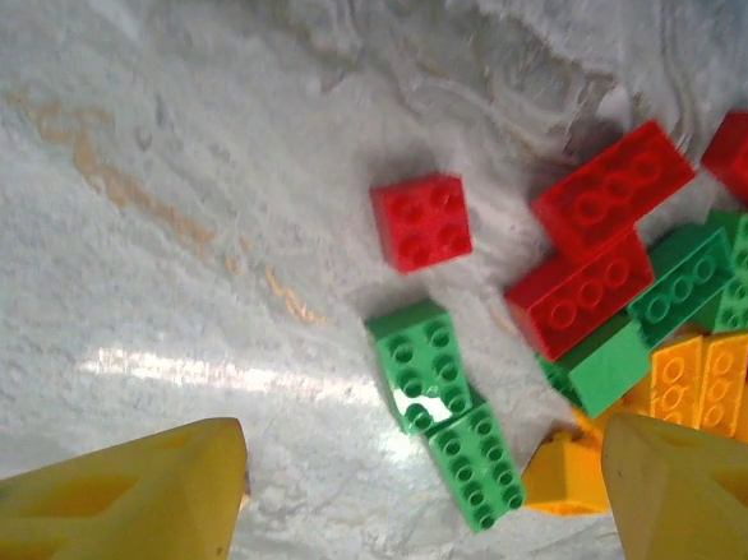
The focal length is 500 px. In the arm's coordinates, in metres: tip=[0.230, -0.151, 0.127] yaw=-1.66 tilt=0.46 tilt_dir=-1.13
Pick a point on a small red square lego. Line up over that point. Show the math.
Small red square lego: at (421, 221)
Going straight down, the gripper lands at: (308, 287)
Gap right in the picture ≈ 0.039 m
Gap up in the picture ≈ 0.027 m
Picture right, in the arm's axes = (cos(yaw), sin(yaw)) = (cos(-1.66), sin(-1.66)) = (-0.089, -0.996)
Picture up, in the arm's axes = (-sin(yaw), cos(yaw)) = (0.996, -0.089)
Move = gap right × picture right + gap up × picture up = 0.039 × (-0.089, -0.996) + 0.027 × (0.996, -0.089) = (0.023, -0.041) m
Target = tip + move = (0.230, -0.151) + (0.023, -0.041) = (0.253, -0.192) m
Distance to move = √(0.023² + (-0.041)²) = 0.047 m
Already lined up (within 0.02 m)? 0.047 ≥ 0.02, so no
